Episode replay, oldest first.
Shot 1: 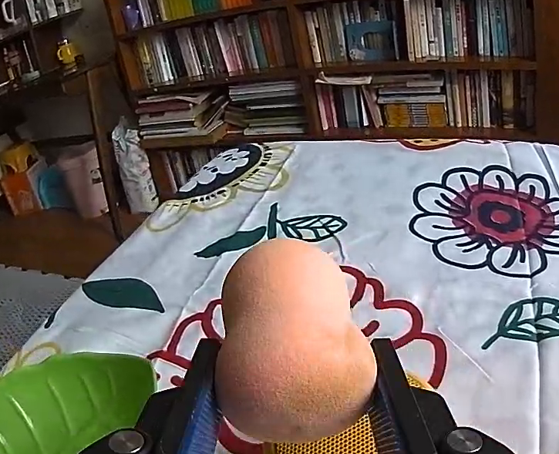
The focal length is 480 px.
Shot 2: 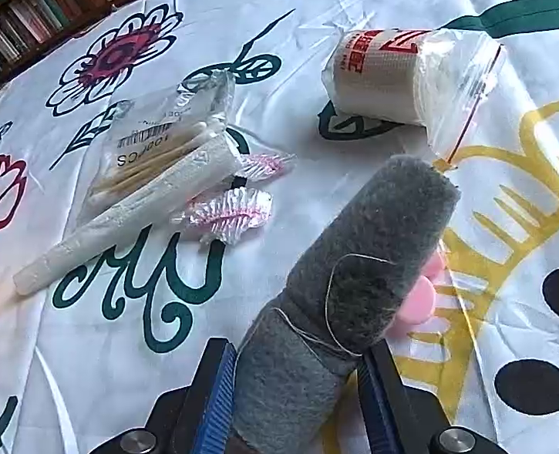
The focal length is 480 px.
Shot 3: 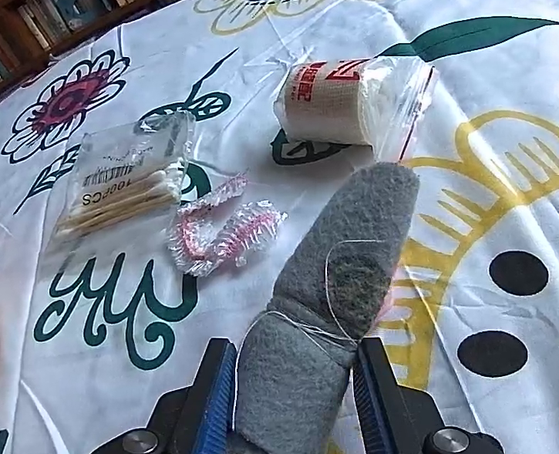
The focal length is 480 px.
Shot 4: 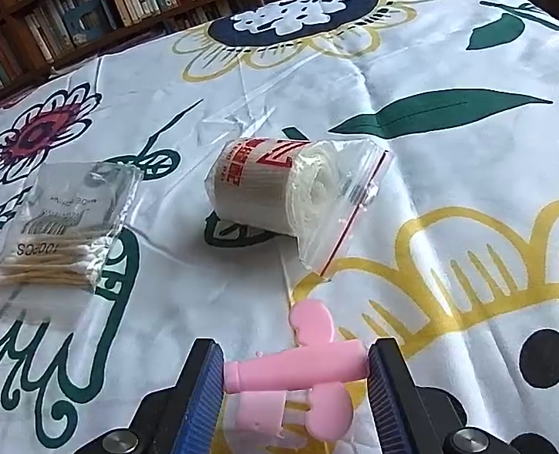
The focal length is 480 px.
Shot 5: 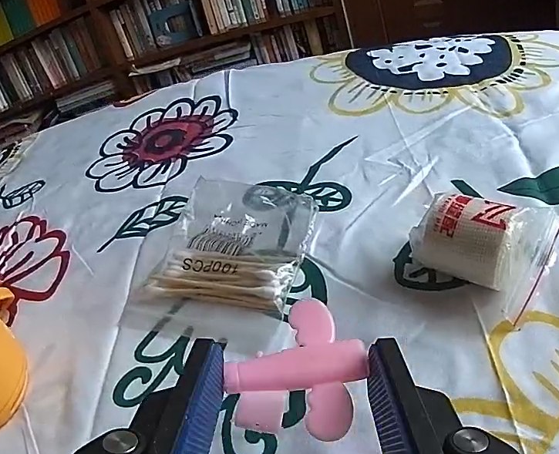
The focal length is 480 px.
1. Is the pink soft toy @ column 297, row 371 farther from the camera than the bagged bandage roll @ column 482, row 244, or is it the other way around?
the bagged bandage roll
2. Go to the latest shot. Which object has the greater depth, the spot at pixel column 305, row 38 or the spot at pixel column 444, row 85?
the spot at pixel column 305, row 38
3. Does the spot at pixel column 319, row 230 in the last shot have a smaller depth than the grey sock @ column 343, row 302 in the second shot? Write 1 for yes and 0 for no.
0
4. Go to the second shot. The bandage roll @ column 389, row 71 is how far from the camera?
~0.162 m
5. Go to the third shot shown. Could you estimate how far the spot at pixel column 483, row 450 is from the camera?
~0.070 m
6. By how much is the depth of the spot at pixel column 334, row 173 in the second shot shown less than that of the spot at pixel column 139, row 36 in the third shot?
0.235 m
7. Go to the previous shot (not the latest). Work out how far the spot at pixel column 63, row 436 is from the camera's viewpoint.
~0.154 m
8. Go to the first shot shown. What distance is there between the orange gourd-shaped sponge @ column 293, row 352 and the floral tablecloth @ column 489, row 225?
~0.312 m
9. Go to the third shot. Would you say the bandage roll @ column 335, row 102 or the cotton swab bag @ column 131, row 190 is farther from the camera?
the cotton swab bag
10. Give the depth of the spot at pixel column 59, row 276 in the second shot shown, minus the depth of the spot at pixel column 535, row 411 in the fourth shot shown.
0.102 m
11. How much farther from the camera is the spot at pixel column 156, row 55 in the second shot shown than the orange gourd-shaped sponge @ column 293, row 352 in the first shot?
0.241 m
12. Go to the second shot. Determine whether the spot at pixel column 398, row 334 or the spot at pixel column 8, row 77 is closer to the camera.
the spot at pixel column 398, row 334
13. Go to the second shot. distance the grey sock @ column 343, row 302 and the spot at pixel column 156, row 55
~0.297 m
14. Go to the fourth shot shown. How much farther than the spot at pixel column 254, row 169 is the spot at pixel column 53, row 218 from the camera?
~0.071 m
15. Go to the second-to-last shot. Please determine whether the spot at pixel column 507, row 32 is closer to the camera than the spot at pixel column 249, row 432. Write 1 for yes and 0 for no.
0
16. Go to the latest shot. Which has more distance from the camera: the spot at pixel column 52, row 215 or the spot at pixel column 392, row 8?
the spot at pixel column 392, row 8
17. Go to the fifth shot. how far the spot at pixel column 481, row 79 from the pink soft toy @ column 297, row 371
~0.325 m
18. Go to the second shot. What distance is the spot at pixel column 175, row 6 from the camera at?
~0.398 m
